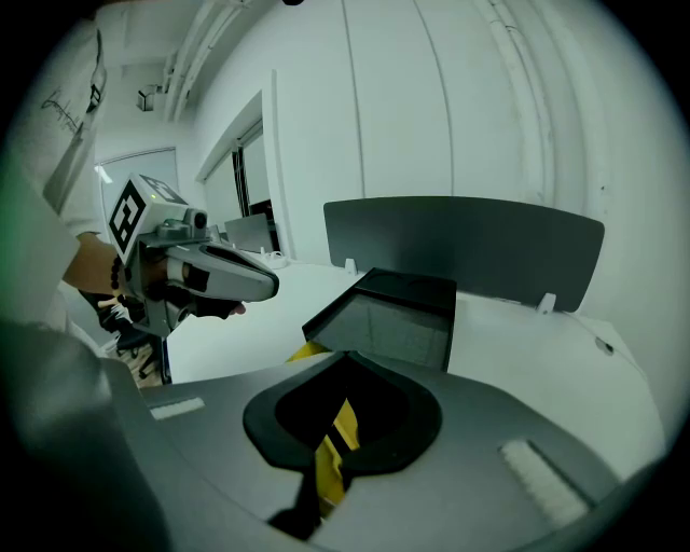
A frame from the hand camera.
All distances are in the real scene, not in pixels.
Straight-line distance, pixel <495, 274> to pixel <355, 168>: 56 cm.
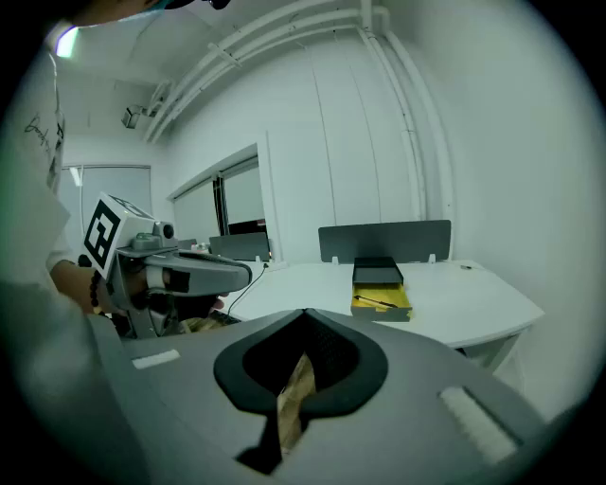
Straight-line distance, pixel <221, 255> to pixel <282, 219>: 81 cm.
